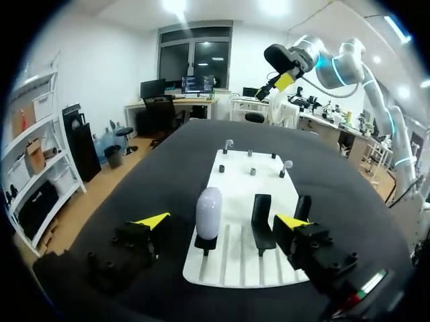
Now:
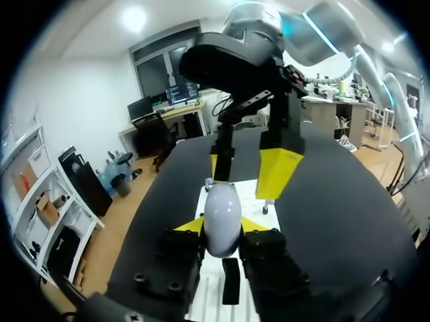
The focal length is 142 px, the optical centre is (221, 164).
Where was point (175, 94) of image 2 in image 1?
[190, 84]
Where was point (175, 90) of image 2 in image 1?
[191, 80]
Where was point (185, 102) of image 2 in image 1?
[198, 94]
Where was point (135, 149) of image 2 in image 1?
[135, 127]
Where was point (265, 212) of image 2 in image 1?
[282, 177]
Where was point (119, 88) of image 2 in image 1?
[139, 63]
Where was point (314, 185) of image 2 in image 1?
[320, 172]
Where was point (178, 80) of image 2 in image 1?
[196, 72]
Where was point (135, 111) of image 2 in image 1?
[147, 90]
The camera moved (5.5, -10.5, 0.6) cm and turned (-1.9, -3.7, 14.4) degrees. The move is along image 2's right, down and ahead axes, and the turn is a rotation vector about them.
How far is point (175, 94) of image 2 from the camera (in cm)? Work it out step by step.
Match in image 1: (190, 84)
Lens distortion: too large to triangulate
Depth by eye ≈ 217.4 cm
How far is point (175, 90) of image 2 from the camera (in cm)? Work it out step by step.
Match in image 1: (191, 80)
Lens distortion: too large to triangulate
Depth by eye ≈ 214.3 cm
